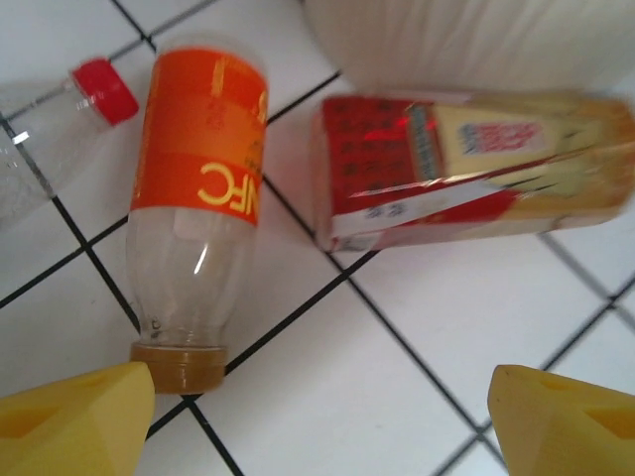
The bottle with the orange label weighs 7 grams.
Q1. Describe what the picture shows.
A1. Two clear bottles, one with an orange label, and a red and gold package lie on a white tiled floor near a large whitish object, with yellow gripper fingers at the bottom corners.

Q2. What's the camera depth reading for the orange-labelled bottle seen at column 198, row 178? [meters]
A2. 0.162 m.

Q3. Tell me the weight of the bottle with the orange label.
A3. The bottle with the orange label weighs 7 grams.

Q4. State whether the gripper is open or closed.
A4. Open

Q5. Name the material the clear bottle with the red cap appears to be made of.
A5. Clear plastic

